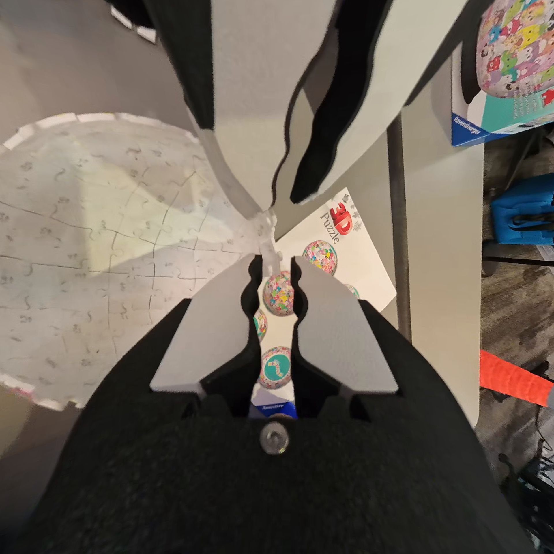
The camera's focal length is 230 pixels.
depth offset pixel (383,249) relative to pixel (33,343) (centimetres)	16.8
pixel (1,418) camera depth (centimetres)	15.6
closest to lens, pixel (539,428) or pixel (159,245)	pixel (159,245)
pixel (341,141) camera distance (centimetres)	8.4
distance camera to pixel (53,236) (centimetres)	12.4
